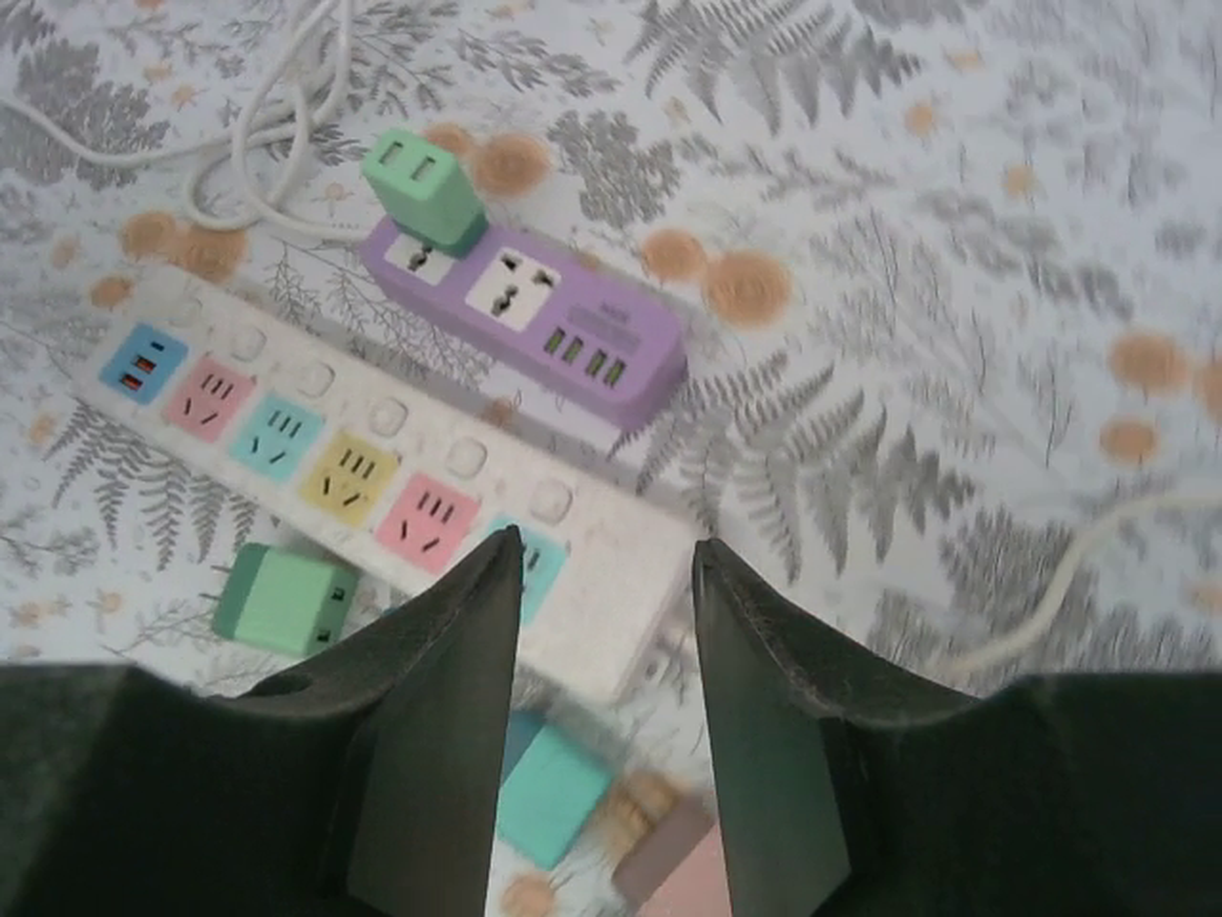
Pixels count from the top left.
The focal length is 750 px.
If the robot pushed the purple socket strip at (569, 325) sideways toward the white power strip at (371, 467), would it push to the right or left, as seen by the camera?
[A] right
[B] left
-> B
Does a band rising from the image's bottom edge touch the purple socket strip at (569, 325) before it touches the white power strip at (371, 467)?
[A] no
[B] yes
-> A
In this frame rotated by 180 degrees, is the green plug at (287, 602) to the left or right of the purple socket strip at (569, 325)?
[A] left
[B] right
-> B
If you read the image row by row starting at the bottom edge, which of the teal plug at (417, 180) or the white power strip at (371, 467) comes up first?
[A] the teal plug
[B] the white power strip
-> B
